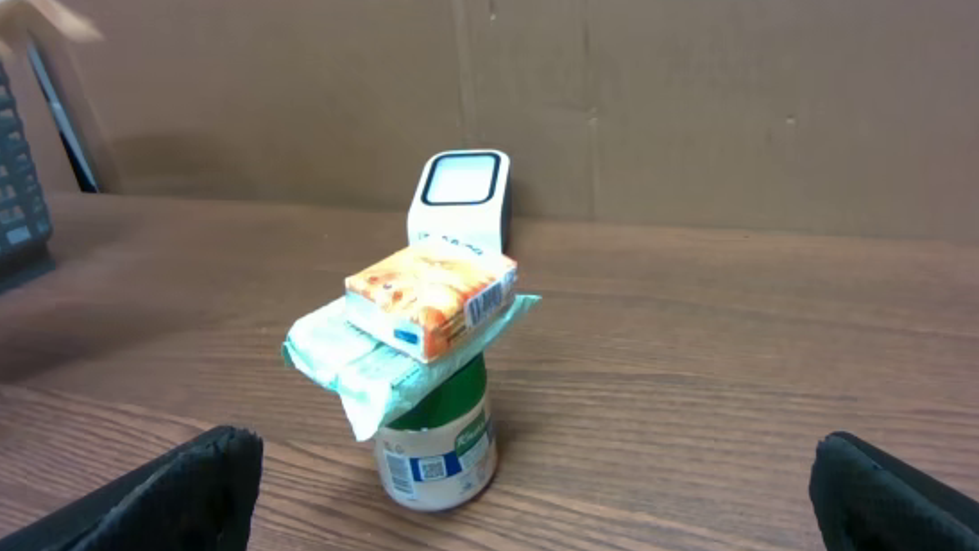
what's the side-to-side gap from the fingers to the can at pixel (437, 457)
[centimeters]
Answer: 5.1 cm to the left.
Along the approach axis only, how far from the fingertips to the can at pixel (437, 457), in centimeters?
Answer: 15.0 cm.
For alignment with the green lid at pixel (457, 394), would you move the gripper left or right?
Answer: Left.
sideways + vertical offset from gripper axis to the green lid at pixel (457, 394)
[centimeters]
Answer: 4.1 cm to the left, 11.6 cm down.
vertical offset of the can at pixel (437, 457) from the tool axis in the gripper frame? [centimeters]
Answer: 14.8 cm down.
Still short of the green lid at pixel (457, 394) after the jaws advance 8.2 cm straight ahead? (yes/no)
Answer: Yes.
